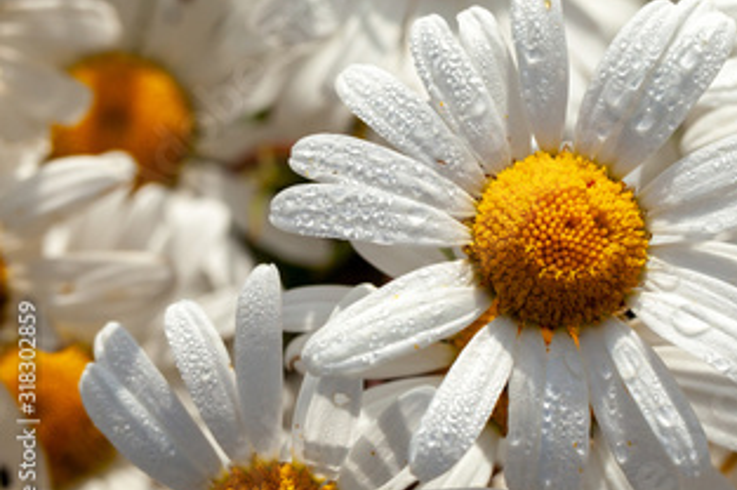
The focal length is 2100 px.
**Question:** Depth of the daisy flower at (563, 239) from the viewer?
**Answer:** Estimated at 17.8cm.

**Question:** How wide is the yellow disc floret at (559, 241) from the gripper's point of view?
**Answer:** Somewhere near 1.5cm.

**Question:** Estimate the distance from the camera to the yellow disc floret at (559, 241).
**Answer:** About 17.8cm.

